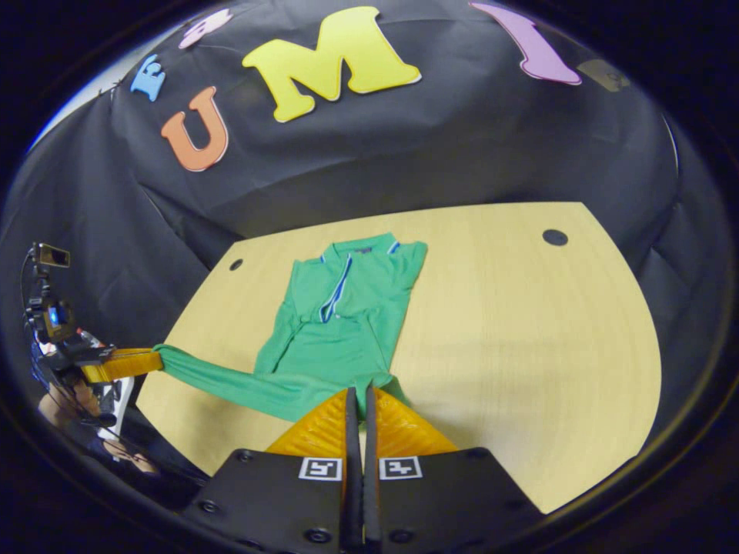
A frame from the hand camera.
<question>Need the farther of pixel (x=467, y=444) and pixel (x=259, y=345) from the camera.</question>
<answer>Pixel (x=259, y=345)</answer>
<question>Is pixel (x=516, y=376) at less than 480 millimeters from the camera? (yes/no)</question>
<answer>Yes</answer>
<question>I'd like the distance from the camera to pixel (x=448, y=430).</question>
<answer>223 millimeters</answer>
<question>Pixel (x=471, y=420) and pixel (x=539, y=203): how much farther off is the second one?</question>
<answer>240 millimeters</answer>
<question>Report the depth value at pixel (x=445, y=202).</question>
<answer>543 millimeters</answer>
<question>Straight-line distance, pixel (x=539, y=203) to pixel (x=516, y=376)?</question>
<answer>461 millimeters</answer>
